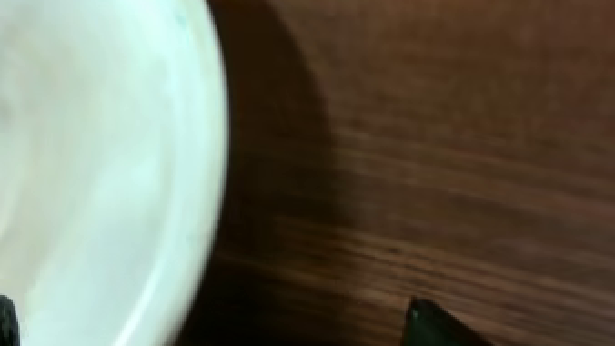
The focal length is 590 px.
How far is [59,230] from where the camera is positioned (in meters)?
0.141

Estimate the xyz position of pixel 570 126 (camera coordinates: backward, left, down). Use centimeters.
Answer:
(-14.4, -5.8, -1.1)

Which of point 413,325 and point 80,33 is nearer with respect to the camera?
point 413,325

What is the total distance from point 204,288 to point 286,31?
0.068 m

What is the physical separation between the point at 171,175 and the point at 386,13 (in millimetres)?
66

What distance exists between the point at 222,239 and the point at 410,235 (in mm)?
44

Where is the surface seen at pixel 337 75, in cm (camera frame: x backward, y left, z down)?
(-14.9, -0.7, -2.4)

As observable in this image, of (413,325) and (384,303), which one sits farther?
(384,303)

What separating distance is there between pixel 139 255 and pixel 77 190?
24mm

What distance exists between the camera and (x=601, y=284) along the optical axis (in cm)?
14.1

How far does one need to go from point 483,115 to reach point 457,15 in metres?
0.025

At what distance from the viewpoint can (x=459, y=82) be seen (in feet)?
0.482

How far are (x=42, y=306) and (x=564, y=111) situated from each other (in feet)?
0.426

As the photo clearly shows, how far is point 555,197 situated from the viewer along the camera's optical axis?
0.143 meters

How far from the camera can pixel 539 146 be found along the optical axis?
0.144 metres

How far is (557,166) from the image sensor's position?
5.64 inches

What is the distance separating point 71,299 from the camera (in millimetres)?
137

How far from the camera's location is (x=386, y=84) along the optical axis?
14.8cm

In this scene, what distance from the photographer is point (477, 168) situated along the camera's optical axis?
14.5 centimetres

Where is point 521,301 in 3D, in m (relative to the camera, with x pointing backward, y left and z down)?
(-0.141, -0.046, 0.027)
